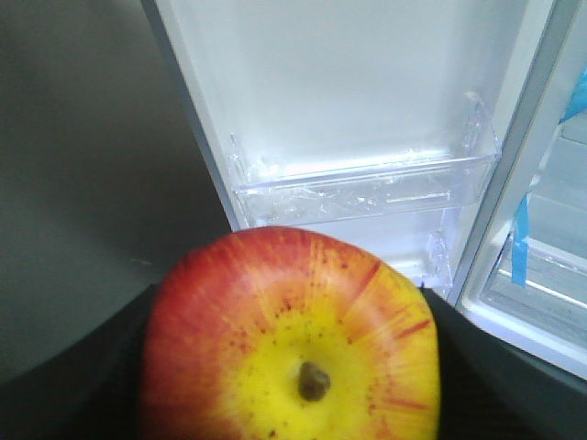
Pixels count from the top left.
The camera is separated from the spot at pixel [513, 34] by 0.41 meters.
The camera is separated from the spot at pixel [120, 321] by 0.09 meters.
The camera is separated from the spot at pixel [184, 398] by 0.08 meters.
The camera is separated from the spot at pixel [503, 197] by 0.65 meters.
